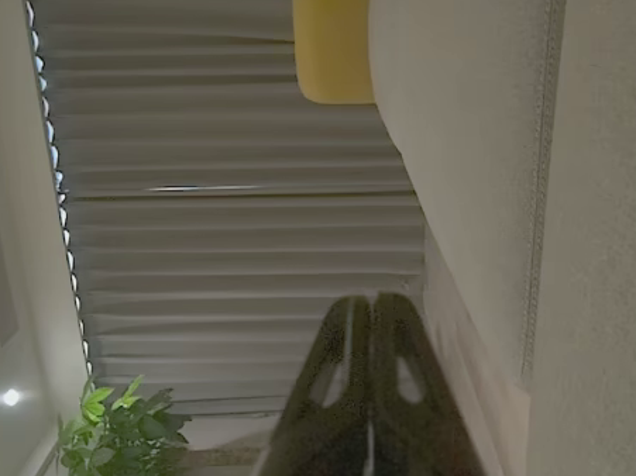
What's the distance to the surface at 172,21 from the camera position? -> The camera is 3609 millimeters from the surface at 172,21.
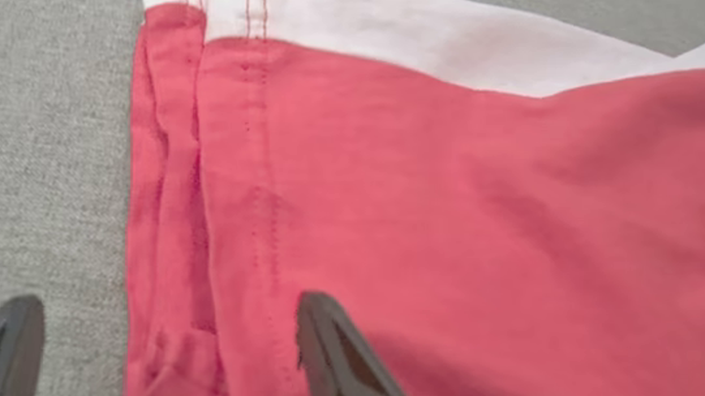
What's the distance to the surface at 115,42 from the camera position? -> The camera is 180 millimeters from the surface at 115,42.
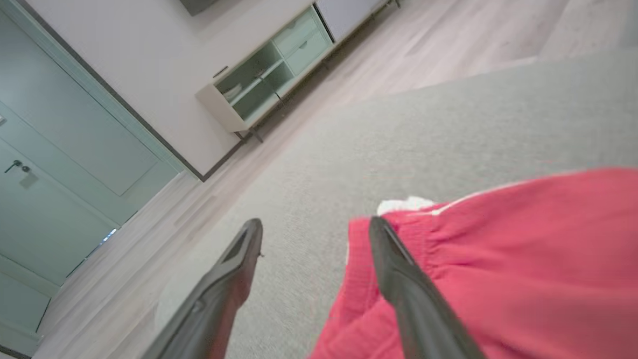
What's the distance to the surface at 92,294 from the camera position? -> The camera is 1696 millimeters from the surface at 92,294.
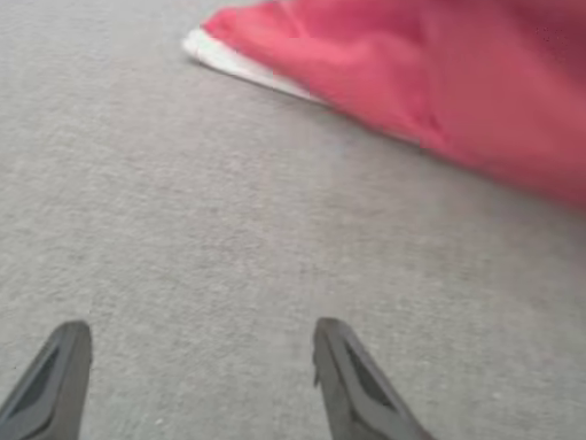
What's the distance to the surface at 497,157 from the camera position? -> The camera is 239 millimeters from the surface at 497,157.
